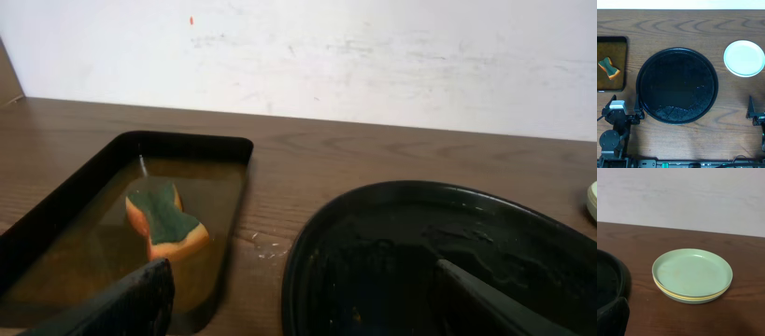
how much distance between gripper fingers and the plates at (692, 275)
Report lengths in millimeters. Roughly is fine.
Answer:
272 millimetres.
